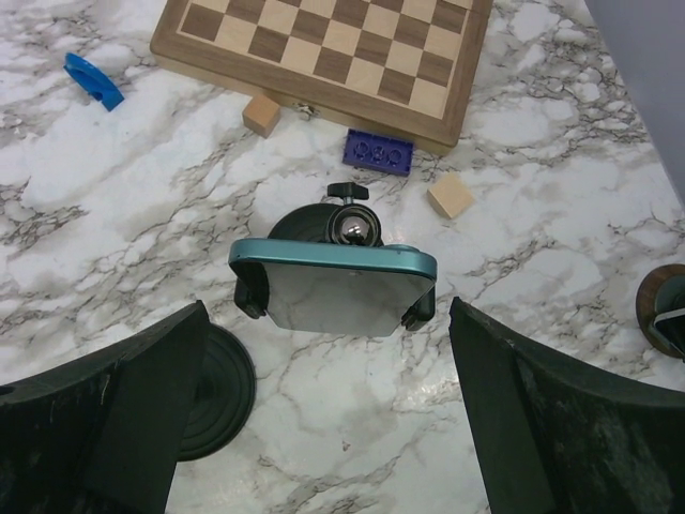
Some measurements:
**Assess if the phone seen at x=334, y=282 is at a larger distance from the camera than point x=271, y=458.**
No.

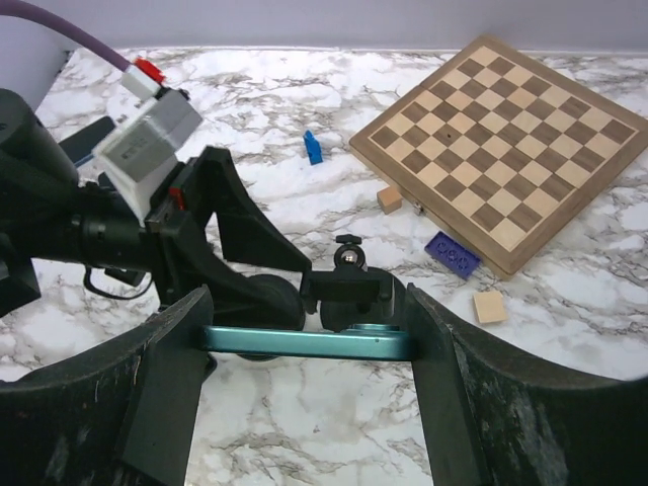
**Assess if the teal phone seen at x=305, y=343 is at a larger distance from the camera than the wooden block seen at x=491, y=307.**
No.

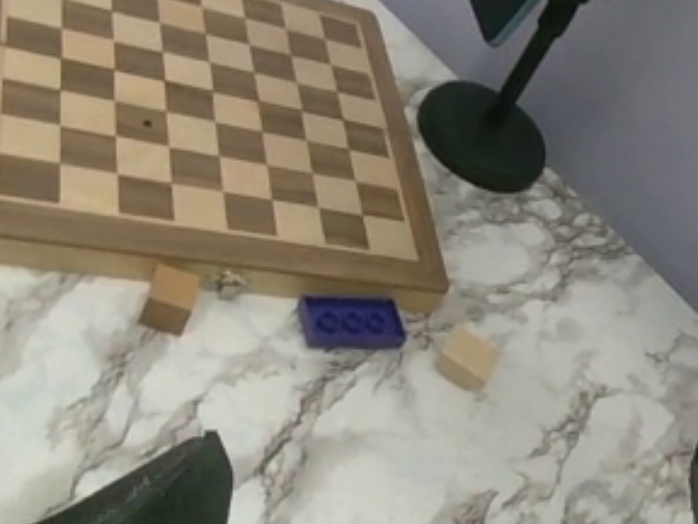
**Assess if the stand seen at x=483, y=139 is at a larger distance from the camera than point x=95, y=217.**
Yes.

